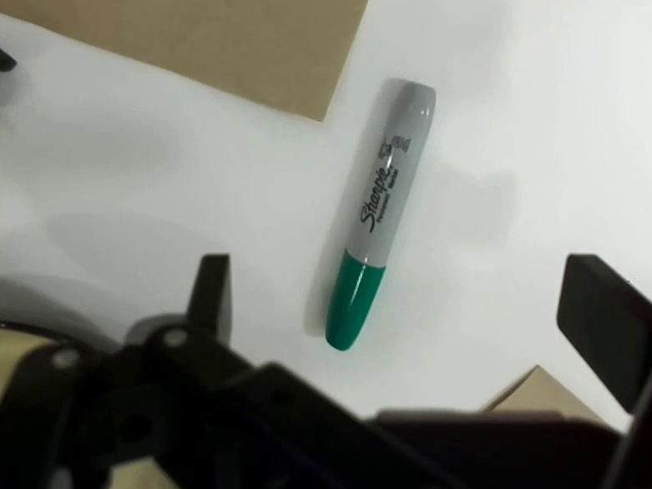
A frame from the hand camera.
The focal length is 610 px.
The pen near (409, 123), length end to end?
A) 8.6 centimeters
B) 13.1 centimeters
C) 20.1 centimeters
B)
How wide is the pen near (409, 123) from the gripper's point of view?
1.9 centimeters.
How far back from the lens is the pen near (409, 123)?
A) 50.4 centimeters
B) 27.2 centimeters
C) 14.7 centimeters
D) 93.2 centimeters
B)
